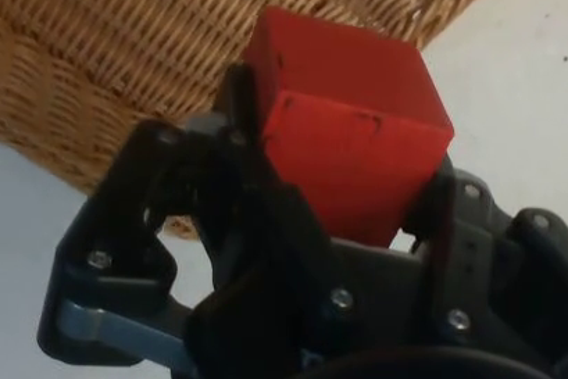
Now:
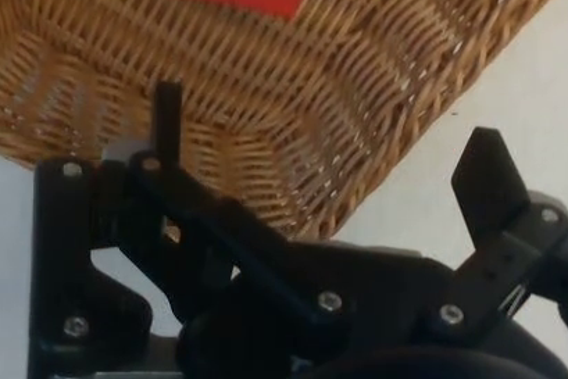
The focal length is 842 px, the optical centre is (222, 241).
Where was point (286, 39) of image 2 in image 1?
[226, 39]
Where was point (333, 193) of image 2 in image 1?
hidden
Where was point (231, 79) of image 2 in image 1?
[173, 72]
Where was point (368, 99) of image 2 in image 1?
hidden
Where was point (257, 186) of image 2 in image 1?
hidden
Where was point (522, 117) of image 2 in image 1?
hidden
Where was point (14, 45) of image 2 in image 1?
out of view
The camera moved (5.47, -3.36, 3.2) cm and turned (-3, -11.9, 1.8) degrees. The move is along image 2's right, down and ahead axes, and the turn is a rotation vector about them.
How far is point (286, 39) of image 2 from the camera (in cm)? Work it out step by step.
Same point in image 1: (226, 39)
Lens distortion: small
Corrected for the turn = (226, 39) rotated by (3, 11.9, -1.8) degrees = (398, -16)
Parallax in x = 398 - 286 = 112 px
Pixels from centre = 398 - 222 = 176 px
Depth = (focal length * move right - pixels from centre * move ahead) / parallax = (842 * 5.47 - 176 * 3.2) / 112 = (4605.74 - 563.2) / 112 = 4042.54 / 112 = 36.1 cm
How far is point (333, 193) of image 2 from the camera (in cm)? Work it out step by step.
Same point in image 1: hidden, so can't triangulate
Estimated depth ~ 36.9 cm
